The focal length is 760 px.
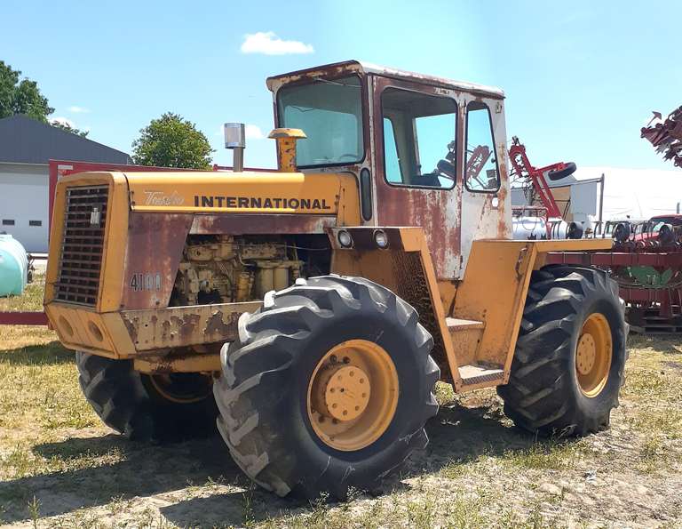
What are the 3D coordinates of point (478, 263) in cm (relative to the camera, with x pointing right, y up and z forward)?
(117, 1, 645)

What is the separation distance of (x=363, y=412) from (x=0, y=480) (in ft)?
8.42

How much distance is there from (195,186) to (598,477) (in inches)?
140

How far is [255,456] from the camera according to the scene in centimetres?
445

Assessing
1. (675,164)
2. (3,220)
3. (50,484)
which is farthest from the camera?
(3,220)

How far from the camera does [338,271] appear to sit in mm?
5883

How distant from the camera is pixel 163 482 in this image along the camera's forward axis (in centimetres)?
528

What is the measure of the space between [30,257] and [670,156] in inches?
730

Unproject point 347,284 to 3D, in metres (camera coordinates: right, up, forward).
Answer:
(0.04, -0.13, 4.91)

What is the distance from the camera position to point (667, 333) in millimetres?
12219

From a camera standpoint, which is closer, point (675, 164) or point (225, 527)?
point (225, 527)

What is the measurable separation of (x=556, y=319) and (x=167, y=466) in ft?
10.8

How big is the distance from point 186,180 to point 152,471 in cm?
215

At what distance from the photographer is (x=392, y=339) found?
4934mm

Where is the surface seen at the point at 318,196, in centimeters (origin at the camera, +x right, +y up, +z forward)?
(-17, 50, 564)

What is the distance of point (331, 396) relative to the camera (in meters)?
4.82

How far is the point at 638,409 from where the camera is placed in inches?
296

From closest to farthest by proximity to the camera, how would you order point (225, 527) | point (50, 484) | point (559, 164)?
point (225, 527) → point (50, 484) → point (559, 164)

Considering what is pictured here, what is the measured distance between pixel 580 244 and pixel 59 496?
183 inches

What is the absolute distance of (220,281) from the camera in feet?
17.8

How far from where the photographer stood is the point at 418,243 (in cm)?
547

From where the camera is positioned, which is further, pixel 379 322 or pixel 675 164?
pixel 675 164

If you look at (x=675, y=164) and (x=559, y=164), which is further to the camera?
(x=559, y=164)
